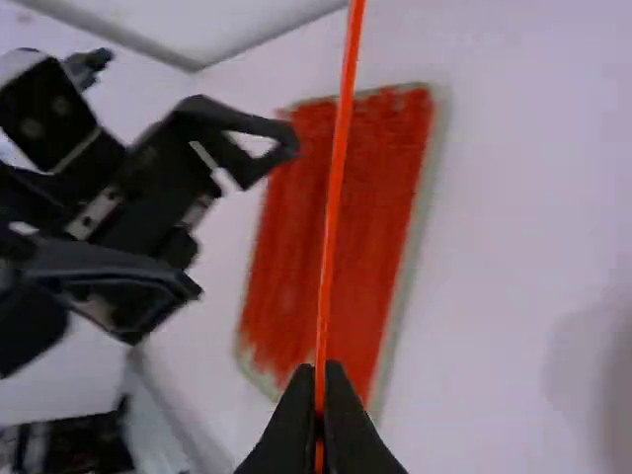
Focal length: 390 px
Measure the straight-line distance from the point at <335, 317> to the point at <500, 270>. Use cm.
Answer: The 3D distance between the point at <335, 317> and the point at <500, 270> comes to 17.5 centimetres.
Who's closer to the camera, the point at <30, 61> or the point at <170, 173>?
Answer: Weighing the point at <30, 61> against the point at <170, 173> for camera distance, the nearer is the point at <30, 61>.
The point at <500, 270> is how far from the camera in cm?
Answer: Measured from the camera, the point at <500, 270> is 29.1 centimetres away.
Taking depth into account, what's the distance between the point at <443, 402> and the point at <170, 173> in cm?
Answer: The point at <170, 173> lies at a distance from the point at <443, 402> of about 26.8 centimetres.
